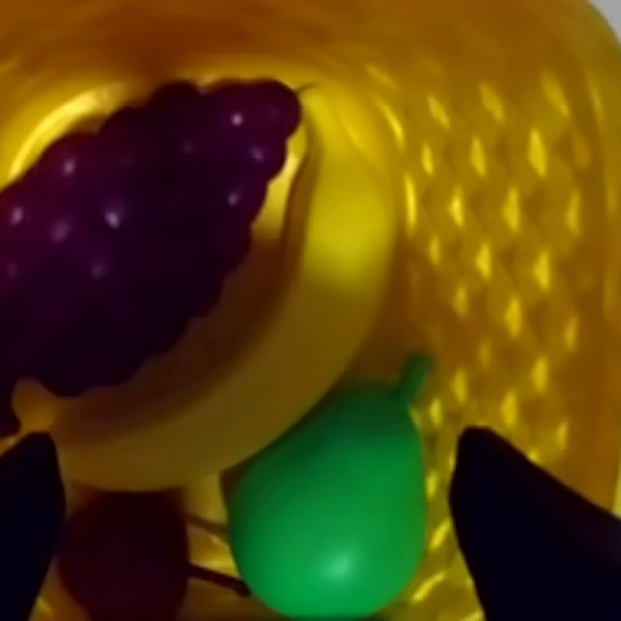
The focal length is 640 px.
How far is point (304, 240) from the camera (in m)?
0.185
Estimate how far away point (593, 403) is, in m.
0.145
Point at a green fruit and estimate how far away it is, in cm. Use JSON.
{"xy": [327, 502], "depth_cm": 16.5}
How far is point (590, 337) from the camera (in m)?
0.145
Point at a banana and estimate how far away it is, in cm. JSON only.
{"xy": [197, 435], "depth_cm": 18.6}
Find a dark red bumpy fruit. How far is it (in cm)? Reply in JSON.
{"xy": [108, 246], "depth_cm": 15.3}
